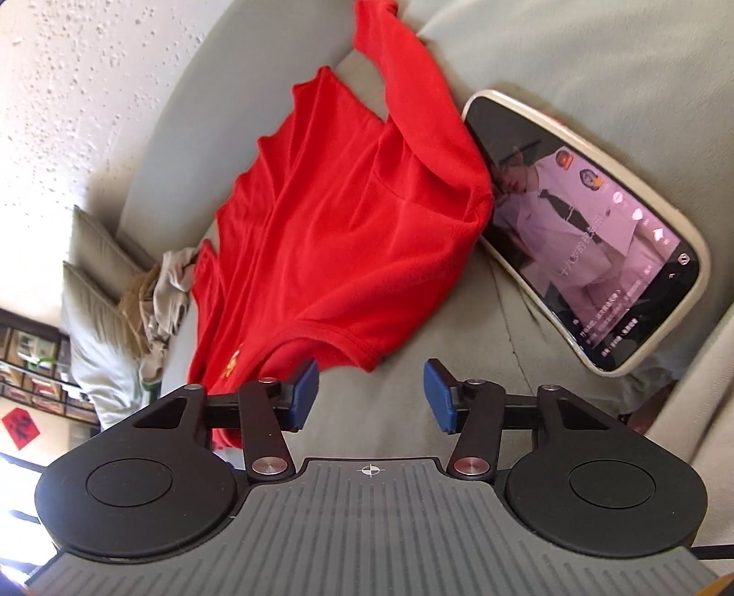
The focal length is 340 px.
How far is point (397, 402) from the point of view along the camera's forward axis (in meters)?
0.190

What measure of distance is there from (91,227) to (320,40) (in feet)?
2.774

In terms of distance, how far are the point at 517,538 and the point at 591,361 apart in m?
0.119

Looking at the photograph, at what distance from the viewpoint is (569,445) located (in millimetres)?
58

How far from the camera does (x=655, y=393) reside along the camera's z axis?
0.106 meters

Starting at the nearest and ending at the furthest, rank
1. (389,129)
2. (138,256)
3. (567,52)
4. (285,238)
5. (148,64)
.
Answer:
(567,52)
(389,129)
(285,238)
(148,64)
(138,256)

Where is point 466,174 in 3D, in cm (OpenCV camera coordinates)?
(4.9, -6.2, 17.1)

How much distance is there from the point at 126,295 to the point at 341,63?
0.830 metres

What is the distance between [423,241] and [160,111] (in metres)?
0.832

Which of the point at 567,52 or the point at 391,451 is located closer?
the point at 567,52

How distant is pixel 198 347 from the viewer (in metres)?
0.404

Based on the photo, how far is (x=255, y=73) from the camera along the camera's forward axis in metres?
0.504

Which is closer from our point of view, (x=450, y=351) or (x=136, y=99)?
(x=450, y=351)

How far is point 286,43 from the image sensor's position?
465mm

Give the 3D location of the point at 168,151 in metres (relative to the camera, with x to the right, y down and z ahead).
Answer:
(-0.467, -0.313, 0.623)

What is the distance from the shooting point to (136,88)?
0.560m

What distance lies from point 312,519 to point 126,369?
44.10 inches

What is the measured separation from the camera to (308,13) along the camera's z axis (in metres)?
0.426

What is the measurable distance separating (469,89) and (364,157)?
0.131 m

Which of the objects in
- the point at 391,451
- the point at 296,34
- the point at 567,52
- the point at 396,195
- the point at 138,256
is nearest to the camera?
the point at 567,52

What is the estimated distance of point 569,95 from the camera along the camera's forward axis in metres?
0.125

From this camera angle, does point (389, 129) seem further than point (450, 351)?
Yes

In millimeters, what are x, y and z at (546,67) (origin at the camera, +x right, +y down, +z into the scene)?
(88, -115, 132)
